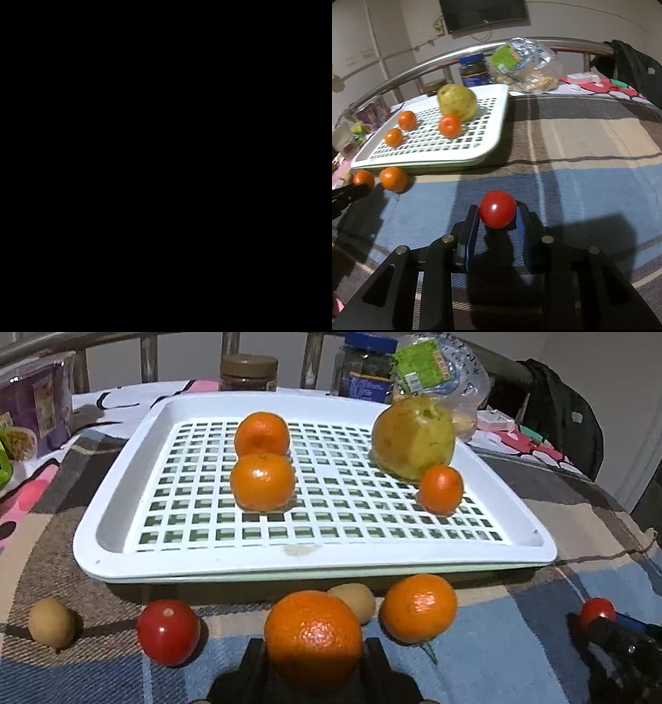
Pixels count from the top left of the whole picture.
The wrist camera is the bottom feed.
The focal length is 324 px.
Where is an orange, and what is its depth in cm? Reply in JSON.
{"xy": [417, 608], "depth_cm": 14.3}
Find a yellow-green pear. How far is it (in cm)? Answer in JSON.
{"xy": [413, 443], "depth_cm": 22.5}
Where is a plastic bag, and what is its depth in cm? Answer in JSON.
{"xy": [444, 371], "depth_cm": 35.0}
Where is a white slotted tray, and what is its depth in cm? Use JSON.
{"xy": [191, 565], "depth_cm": 13.2}
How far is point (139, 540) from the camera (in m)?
0.172
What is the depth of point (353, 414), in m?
0.332
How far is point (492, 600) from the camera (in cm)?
19.4
